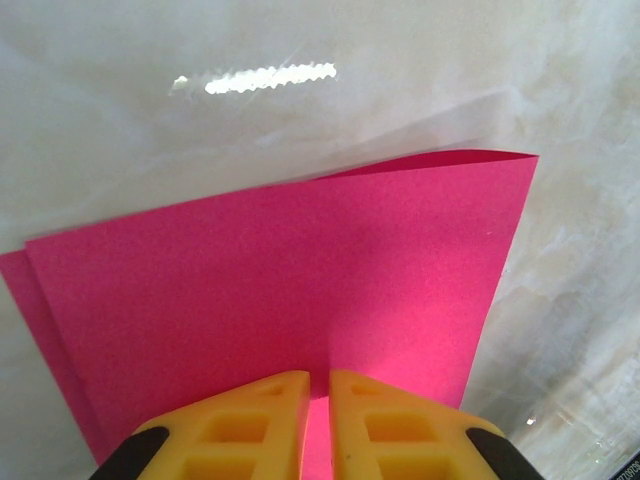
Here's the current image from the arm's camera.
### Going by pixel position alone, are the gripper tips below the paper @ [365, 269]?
yes

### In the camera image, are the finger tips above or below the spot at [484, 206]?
below

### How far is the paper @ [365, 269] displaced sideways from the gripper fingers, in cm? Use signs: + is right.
+1.0

